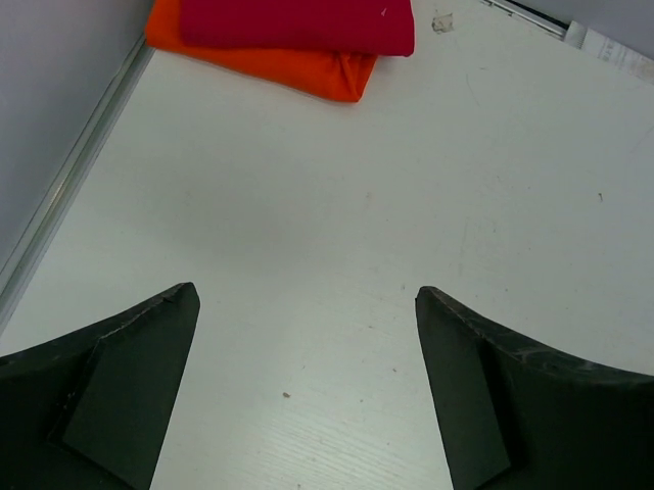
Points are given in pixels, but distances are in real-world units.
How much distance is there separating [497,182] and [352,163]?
0.162 m

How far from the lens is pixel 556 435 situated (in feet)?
0.202

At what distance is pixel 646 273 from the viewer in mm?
444

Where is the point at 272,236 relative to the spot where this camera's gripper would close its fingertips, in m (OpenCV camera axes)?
(-0.040, -0.029, 0.242)

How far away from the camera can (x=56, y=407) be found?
0.239 ft

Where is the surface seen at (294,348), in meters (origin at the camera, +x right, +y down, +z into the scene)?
(-0.023, 0.094, 0.378)

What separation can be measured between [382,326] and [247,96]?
0.269 meters

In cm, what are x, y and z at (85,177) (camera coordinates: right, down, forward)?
(-22.1, -6.8, 37.6)

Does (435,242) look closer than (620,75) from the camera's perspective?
Yes

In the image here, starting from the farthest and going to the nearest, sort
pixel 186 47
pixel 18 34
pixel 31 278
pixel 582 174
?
pixel 582 174 > pixel 186 47 > pixel 31 278 > pixel 18 34

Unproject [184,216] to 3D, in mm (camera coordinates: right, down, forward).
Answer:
(-129, -31, 383)

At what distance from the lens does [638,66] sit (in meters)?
0.501

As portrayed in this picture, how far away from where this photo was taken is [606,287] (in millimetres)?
434

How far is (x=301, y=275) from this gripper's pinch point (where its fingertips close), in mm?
241

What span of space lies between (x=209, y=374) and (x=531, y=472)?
1.088 feet

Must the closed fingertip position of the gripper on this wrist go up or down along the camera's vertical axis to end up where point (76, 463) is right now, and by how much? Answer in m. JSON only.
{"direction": "down", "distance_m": 0.026}

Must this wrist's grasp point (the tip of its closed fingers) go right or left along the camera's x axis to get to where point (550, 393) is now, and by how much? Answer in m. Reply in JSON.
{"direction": "right", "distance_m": 0.042}

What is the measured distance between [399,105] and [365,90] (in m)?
0.040

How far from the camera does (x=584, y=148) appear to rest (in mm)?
458

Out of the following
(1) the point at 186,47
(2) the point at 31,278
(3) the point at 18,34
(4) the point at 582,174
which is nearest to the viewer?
(3) the point at 18,34

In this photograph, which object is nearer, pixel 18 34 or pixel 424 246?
pixel 18 34

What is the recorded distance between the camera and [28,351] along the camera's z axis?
0.284ft

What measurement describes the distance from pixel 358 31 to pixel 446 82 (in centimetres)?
12.5

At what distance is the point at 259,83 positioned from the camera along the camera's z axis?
1.358ft

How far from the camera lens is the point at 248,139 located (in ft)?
1.323

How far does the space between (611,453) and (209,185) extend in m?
0.378

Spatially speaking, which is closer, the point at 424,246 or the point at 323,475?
the point at 323,475
